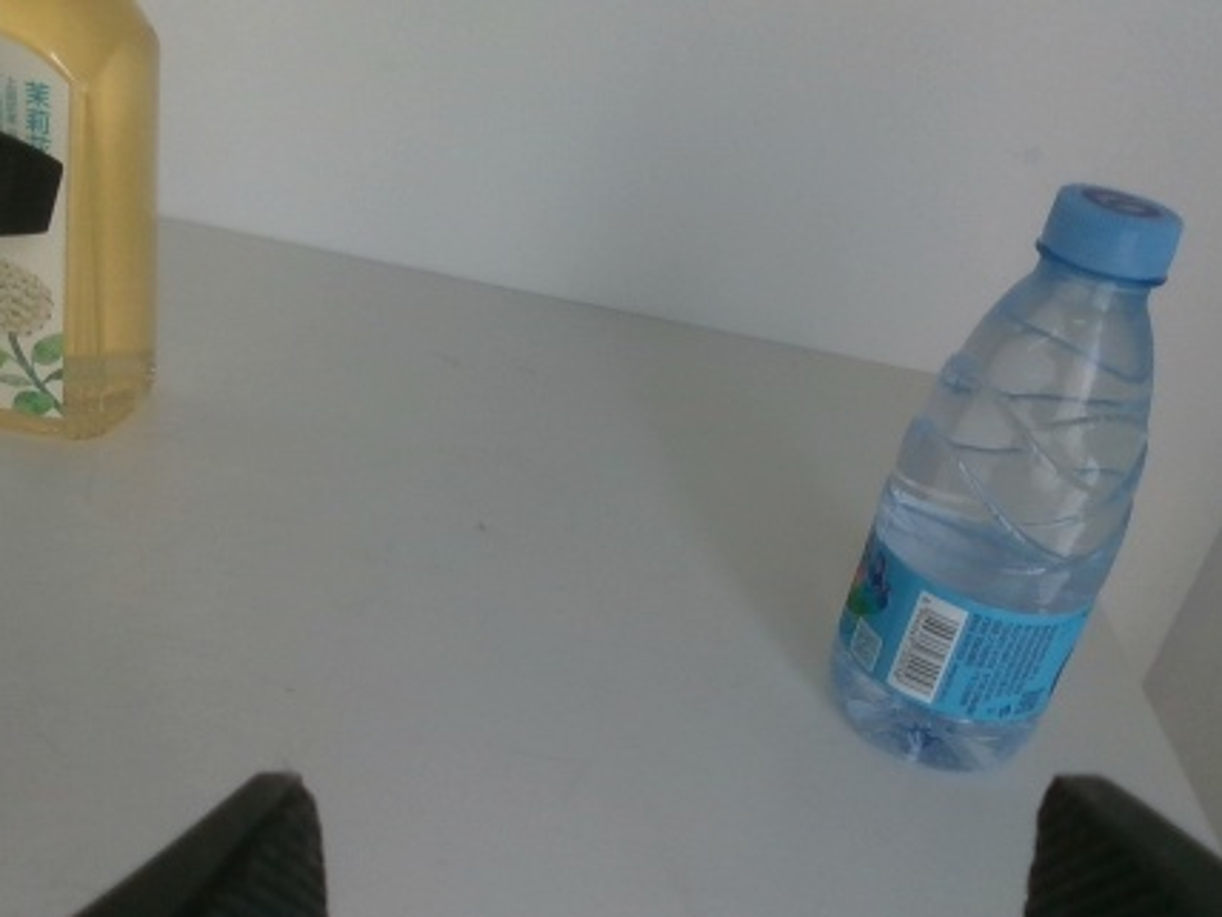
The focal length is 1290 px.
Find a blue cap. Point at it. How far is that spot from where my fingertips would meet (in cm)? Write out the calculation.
Where the fingertips would meet: at (688, 856), depth ≈ 11.9 cm
Blue cap: at (1114, 229), depth ≈ 31.4 cm
Ahead = object depth − fingertip depth = 31.4 − 11.9 = 19.5 cm
Right of the fingertips ≈ 11.4 cm
Down from the fingertips ≈ -10.0 cm
Straight-line distance = √(ahead² + right² + down²) = √(19.5² + 11.4² + (-10.0)²) = 24.7 cm
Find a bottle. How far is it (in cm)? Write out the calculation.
Position in the image: (1026, 444)
Opposite edges: (907, 759), (1128, 195)
Apparent size = √((1128 − 907)² + (759 − 195)²) = 606 px
True size ≈ 17.2 cm
Distance = focal length × true size ÷ apparent size = 1290 × 17.2 ÷ 606 = 36.6 cm
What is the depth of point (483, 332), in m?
0.592
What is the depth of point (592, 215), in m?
0.617
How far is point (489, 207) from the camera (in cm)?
61.6
